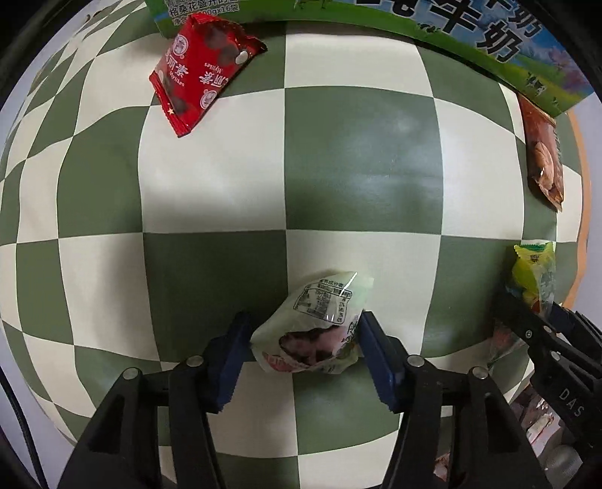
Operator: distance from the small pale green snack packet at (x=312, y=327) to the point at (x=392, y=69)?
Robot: About 142 mm
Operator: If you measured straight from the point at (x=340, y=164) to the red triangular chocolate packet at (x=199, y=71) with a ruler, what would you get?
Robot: About 89 mm
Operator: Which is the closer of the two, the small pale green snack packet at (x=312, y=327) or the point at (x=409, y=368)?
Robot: The point at (x=409, y=368)
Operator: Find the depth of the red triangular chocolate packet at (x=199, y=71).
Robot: About 82 mm
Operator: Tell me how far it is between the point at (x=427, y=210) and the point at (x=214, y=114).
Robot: About 120 mm
